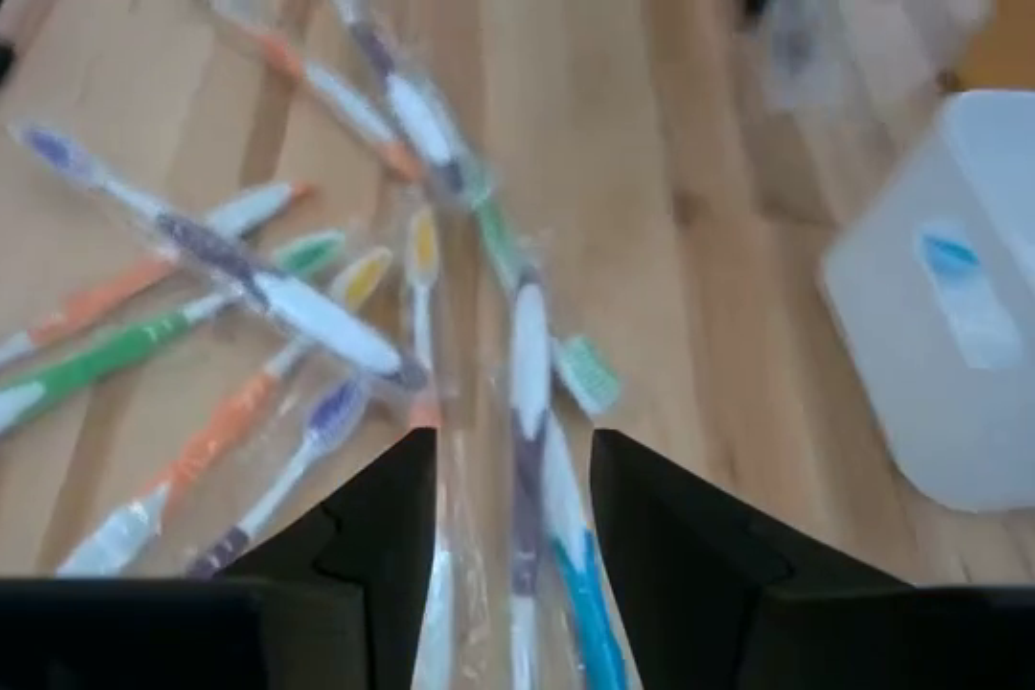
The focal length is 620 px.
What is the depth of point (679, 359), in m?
0.249
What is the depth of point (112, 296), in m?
0.223
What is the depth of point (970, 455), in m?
0.210
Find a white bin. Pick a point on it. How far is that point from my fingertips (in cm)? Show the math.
Where the fingertips would meet: at (516, 454), depth ~ 10.9 cm
White bin: at (947, 267), depth ~ 21.0 cm
Ahead = object depth - fingertip depth = 21.0 - 10.9 = 10.1 cm
Right of the fingertips ~ 15.7 cm
Down from the fingertips ~ -4.6 cm
Distance = sqrt(ahead**2 + right**2 + down**2) = sqrt(10.1**2 + 15.7**2 + (-4.6)**2) = 19.2 cm
